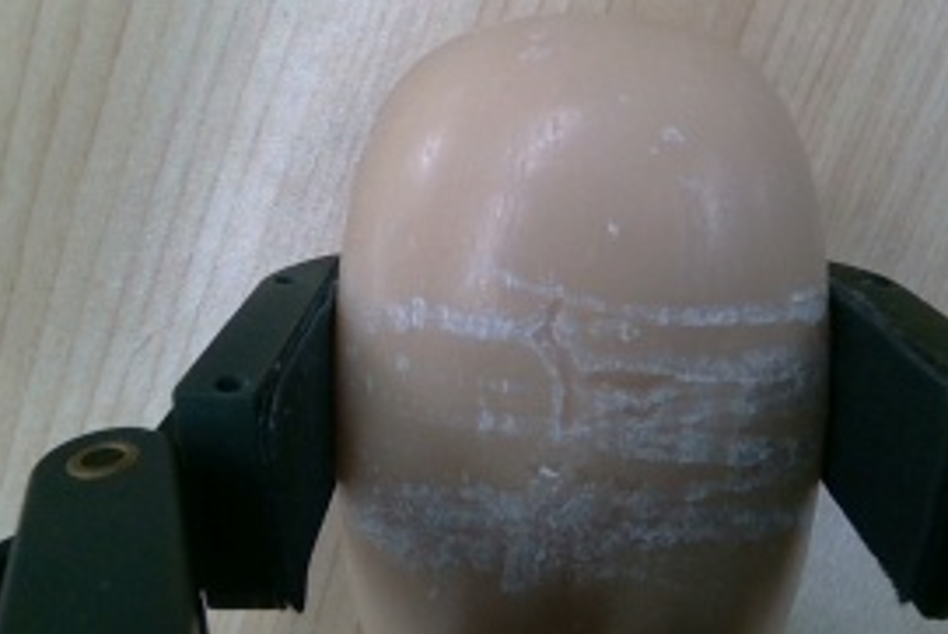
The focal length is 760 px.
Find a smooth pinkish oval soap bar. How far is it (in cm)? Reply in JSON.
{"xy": [582, 292], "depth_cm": 7.1}
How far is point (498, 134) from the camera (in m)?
0.073
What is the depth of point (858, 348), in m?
0.079
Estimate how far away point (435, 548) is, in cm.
7.6
